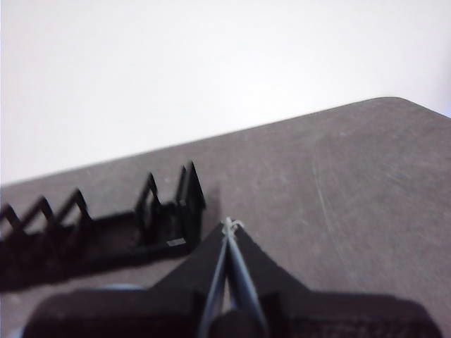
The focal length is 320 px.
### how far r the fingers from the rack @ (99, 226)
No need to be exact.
0.42 m.

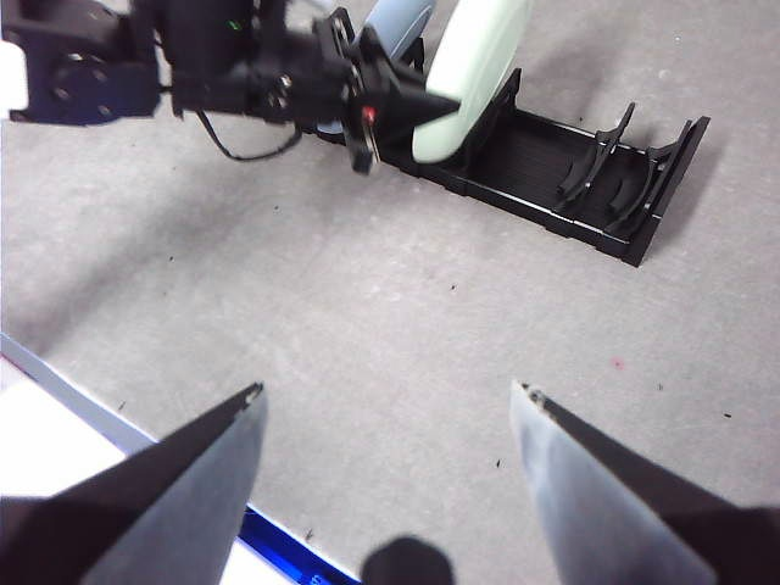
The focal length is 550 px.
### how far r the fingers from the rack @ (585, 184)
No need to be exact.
0.43 m.

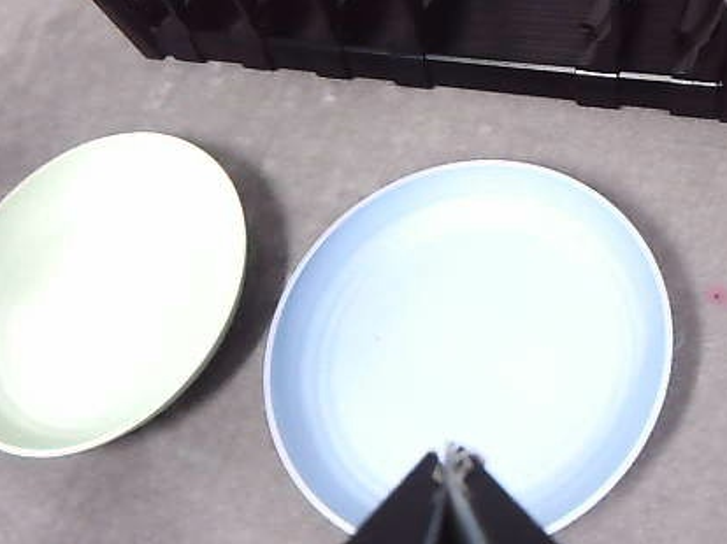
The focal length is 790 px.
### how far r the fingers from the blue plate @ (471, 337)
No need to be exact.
0.27 m.

